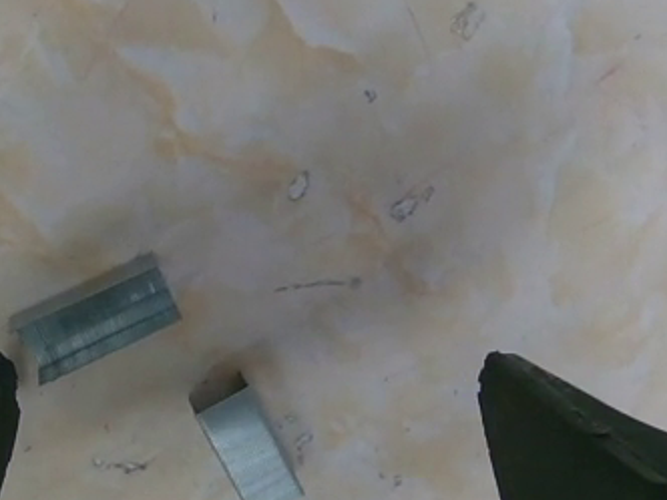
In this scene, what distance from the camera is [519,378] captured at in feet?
0.428

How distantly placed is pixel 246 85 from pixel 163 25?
0.019m

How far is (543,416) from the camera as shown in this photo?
12.0cm

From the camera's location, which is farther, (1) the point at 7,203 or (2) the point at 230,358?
(2) the point at 230,358

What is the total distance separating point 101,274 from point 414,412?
3.15 inches

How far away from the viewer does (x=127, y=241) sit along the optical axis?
0.148 meters

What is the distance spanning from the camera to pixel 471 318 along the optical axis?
0.182 m

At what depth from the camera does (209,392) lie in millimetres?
164

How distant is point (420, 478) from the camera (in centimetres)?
19.1

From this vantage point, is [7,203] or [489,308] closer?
[7,203]

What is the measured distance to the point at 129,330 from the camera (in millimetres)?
149

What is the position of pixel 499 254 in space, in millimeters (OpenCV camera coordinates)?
(37, 1, 179)

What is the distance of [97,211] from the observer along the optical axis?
14.4 centimetres

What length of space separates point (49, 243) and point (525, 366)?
0.088m

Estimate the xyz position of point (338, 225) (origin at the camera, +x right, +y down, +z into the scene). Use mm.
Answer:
(1, -5, 163)

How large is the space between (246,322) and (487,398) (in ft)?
0.164

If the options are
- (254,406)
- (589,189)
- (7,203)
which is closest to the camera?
(7,203)

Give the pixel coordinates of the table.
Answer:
(595, 13)

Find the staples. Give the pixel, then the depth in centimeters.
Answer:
(95,320), 14.7 centimeters
